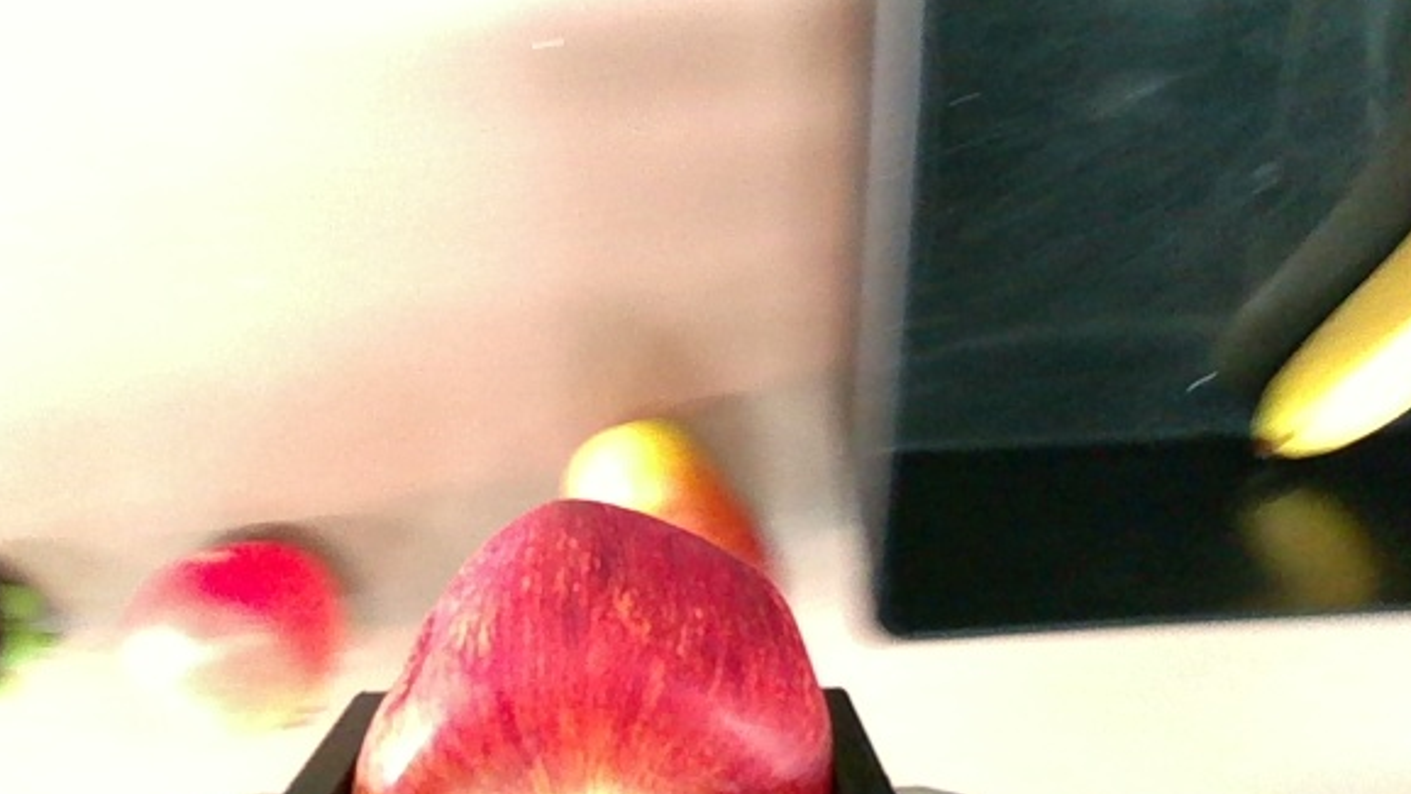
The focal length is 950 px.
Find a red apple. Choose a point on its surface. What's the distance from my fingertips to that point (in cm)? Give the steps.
Where the fingertips would meet: pixel (605, 730), depth ≈ 16.4 cm
Red apple: pixel (235, 629), depth ≈ 36.2 cm
Ahead = object depth - fingertip depth = 36.2 - 16.4 = 19.8 cm
Right of the fingertips ≈ -15.5 cm
Down from the fingertips ≈ 3.7 cm
Total distance = √(ahead² + right² + down²) = √(19.8² + (-15.5)² + 3.7²) = 25.4 cm
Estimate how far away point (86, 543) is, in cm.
41.0
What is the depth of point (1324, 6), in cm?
31.1
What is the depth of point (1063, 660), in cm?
45.5
